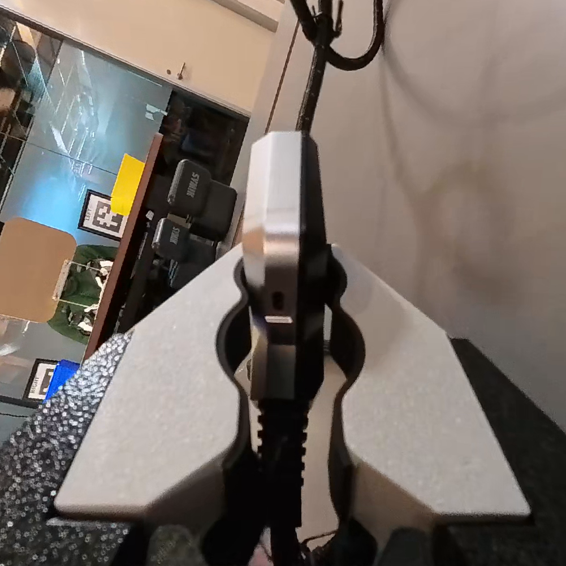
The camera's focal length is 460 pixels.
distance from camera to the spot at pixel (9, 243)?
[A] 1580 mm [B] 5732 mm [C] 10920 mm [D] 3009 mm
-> [A] 1580 mm
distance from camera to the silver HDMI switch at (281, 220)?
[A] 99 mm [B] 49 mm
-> [A] 99 mm
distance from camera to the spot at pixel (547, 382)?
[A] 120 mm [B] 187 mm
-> [A] 120 mm
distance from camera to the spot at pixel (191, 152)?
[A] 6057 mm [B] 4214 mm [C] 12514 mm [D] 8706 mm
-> [B] 4214 mm
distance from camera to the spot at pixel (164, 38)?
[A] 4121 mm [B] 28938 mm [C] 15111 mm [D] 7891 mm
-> [A] 4121 mm
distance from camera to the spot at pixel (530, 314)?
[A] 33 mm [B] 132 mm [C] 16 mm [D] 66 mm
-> [B] 132 mm
